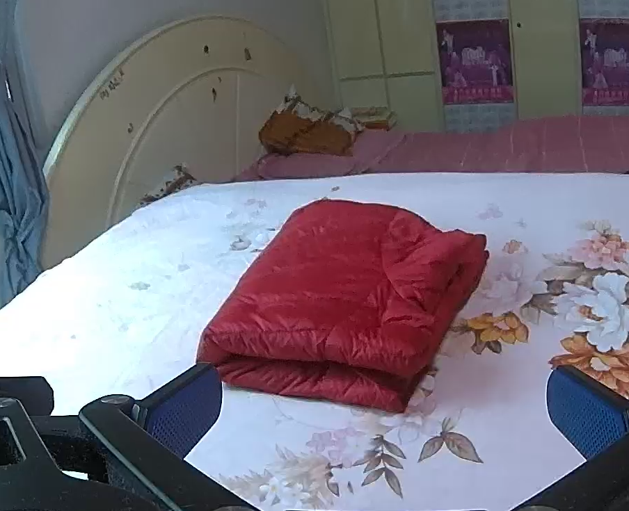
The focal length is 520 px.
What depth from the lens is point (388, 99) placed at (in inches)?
106.23

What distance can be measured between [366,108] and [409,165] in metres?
1.005

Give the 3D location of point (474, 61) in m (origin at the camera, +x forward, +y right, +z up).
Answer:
(2.431, 0.798, 0.996)

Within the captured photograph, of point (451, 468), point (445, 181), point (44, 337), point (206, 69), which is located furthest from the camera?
point (206, 69)

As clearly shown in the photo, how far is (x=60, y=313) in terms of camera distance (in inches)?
26.28

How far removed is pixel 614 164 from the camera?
1.442 meters

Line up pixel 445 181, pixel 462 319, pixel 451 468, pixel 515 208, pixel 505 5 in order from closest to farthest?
1. pixel 451 468
2. pixel 462 319
3. pixel 515 208
4. pixel 445 181
5. pixel 505 5

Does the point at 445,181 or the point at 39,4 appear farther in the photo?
the point at 39,4

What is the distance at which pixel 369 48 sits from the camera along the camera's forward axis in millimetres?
2607

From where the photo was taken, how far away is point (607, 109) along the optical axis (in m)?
2.261

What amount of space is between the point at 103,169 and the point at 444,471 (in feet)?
4.068

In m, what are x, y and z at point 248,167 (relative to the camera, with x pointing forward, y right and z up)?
(1.943, -0.256, 0.329)

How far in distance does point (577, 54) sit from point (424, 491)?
2.525m

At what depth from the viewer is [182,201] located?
100.7cm

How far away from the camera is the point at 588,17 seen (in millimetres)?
2097

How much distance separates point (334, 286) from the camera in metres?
0.474

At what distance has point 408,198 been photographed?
833mm

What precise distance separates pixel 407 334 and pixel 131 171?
1202 mm

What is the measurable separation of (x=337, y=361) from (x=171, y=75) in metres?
1.370

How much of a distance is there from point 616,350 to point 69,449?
1.534 feet

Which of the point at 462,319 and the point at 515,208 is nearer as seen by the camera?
the point at 462,319

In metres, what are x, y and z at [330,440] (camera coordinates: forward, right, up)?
(0.397, 0.010, -0.147)

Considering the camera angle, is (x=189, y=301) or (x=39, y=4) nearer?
(x=189, y=301)
